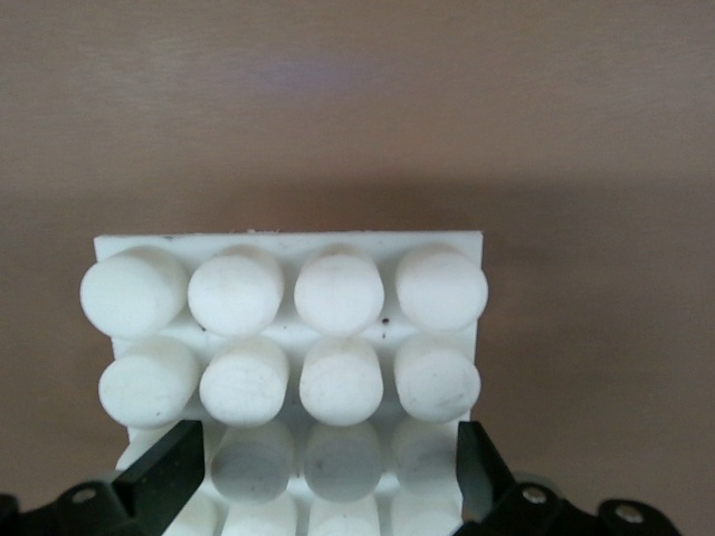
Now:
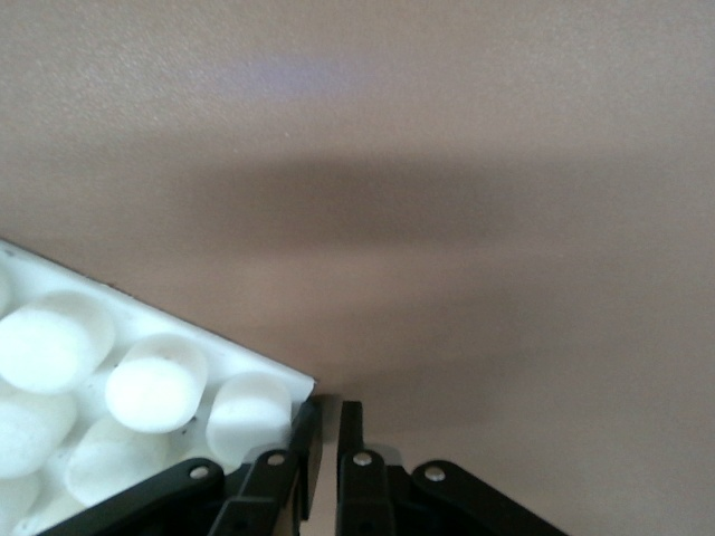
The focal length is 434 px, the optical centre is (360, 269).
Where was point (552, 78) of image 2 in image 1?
[314, 72]
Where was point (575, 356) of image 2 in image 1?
hidden
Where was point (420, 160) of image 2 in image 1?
[178, 153]
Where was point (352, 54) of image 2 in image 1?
[96, 44]
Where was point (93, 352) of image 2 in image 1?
moved
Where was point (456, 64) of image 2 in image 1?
[206, 56]
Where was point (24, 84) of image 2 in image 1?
out of view
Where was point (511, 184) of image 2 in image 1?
[279, 182]
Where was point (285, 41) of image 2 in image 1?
[26, 29]
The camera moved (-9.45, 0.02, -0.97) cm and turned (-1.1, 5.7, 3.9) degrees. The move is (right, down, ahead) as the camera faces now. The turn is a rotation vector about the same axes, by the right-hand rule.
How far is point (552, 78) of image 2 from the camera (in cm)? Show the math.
In image 1: (314, 72)
Lens distortion: small
With the camera's turn undone = (314, 72) rotated by (1.1, -5.7, -3.9) degrees = (255, 64)
Parallax in x = 255 - 552 = -297 px
Pixels from centre = 255 - 360 = -105 px
Depth = (focal length × move right - pixels from centre × move ahead) / parallax = (434 × (-9.45) - (-105) × (-0.97)) / (-297) = (-4101.3 - 101.85) / (-297) = -4203.15 / (-297) = 14.2 cm
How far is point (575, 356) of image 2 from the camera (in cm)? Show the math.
In image 1: hidden, so can't triangulate
Depth ≈ 17.1 cm
